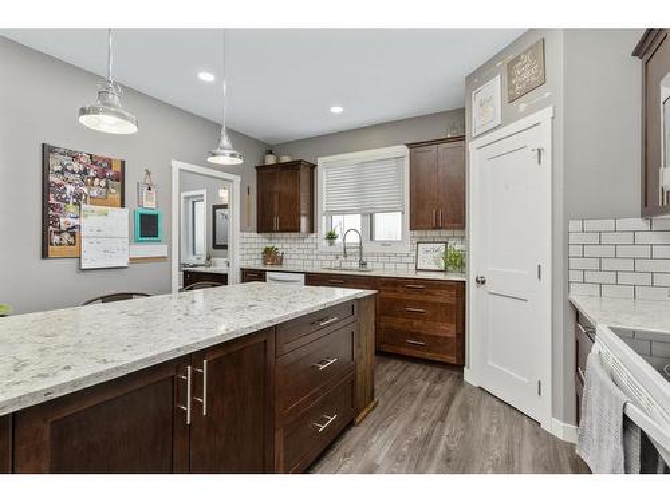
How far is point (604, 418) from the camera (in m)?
1.009
